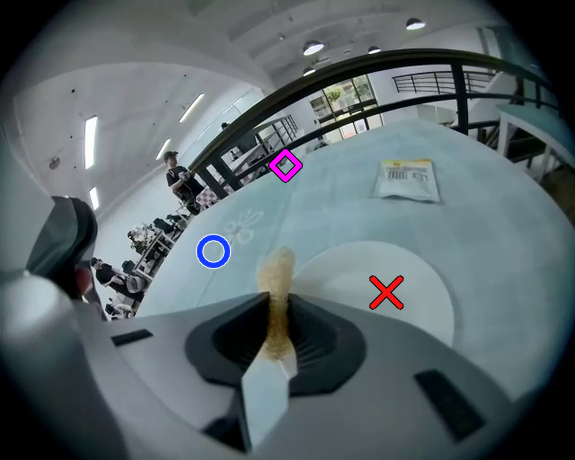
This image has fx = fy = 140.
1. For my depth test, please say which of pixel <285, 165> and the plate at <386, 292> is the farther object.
Pixel <285, 165>.
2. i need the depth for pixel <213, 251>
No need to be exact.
Roughly 33cm.
